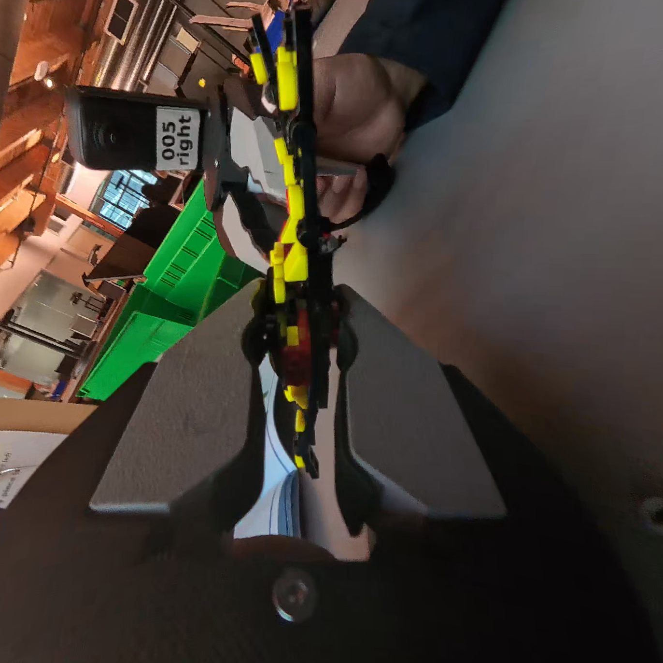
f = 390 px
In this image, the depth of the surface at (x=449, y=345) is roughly 17.0 cm.
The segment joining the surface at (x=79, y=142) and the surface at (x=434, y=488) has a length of 25.6 cm.
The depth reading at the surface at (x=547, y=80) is 19.8 cm.
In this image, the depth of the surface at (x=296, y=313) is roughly 11.6 cm.
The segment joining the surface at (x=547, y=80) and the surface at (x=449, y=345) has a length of 14.4 cm.
